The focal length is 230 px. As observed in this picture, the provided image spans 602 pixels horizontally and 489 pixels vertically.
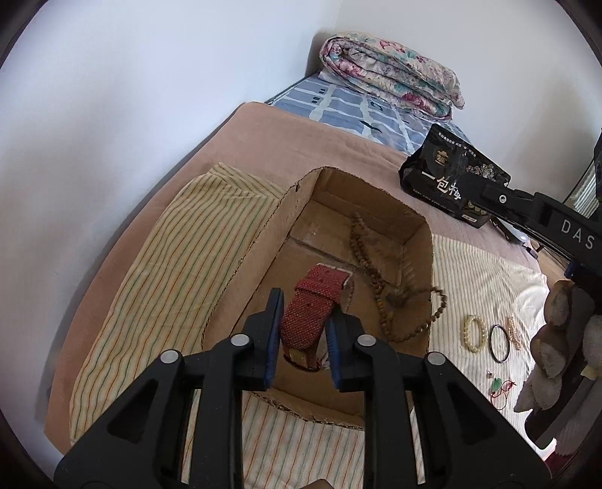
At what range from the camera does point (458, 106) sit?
0.820 m

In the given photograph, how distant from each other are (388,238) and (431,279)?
11.1 cm

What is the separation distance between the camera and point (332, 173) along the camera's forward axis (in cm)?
29.2

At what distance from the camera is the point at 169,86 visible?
23.1cm

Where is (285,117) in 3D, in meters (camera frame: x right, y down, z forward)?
(-0.039, -0.279, 0.488)

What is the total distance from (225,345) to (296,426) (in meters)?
0.166

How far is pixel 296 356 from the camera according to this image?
0.091 metres

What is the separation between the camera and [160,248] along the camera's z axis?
9.10 inches

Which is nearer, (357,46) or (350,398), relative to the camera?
(350,398)

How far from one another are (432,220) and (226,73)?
48.8cm

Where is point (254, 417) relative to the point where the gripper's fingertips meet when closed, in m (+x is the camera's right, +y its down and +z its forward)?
(-0.043, 0.127, 0.028)

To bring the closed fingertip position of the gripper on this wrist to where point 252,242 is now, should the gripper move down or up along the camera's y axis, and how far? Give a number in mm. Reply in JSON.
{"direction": "up", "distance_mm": 29}

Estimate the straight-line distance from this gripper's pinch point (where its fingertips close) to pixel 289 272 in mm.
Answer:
122

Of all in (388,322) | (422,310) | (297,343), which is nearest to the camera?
(297,343)

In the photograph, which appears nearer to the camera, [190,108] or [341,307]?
[341,307]

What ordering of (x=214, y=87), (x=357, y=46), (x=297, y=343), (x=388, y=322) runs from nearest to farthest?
(x=297, y=343) < (x=388, y=322) < (x=214, y=87) < (x=357, y=46)

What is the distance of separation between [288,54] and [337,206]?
0.638 metres

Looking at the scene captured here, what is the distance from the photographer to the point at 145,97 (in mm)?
200

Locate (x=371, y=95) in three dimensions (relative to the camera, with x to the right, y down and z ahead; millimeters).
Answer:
(331, -675, 922)

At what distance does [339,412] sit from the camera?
0.559 feet

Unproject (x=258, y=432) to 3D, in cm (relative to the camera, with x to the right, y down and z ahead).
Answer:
(-3.9, 17.5, 15.0)

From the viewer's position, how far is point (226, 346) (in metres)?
0.069

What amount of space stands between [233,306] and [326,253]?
13.3 centimetres

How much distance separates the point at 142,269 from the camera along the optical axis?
8.34 inches

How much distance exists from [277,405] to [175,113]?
1.240 ft

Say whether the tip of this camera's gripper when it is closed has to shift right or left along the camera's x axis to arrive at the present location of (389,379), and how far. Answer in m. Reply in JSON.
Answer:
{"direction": "right", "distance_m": 0.026}

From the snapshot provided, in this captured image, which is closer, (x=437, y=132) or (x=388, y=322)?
(x=388, y=322)
